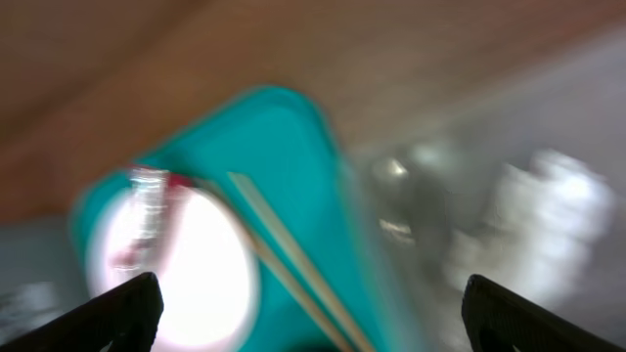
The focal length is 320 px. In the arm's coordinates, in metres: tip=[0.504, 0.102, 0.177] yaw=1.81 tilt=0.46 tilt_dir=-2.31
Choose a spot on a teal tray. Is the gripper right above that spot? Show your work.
Teal tray: at (323, 176)
Where the gripper would land: (367, 206)
Gap right in the image ≈ -0.039 m
Gap up in the image ≈ 0.024 m
Image right, in the arm's axes = (cos(yaw), sin(yaw)) = (cos(1.81), sin(1.81)) = (-0.237, 0.972)
Image up, in the arm's axes = (-sin(yaw), cos(yaw)) = (-0.972, -0.237)
Move = gap right × image right + gap up × image up = -0.039 × (-0.237, 0.972) + 0.024 × (-0.972, -0.237) = (-0.014, -0.044) m
New position = tip + move = (0.504, 0.102) + (-0.014, -0.044) = (0.490, 0.058) m
Length of the move = √((-0.014)² + (-0.044)²) = 0.046 m
Lined up (within 0.02 m)? 0.046 ≥ 0.02, so no
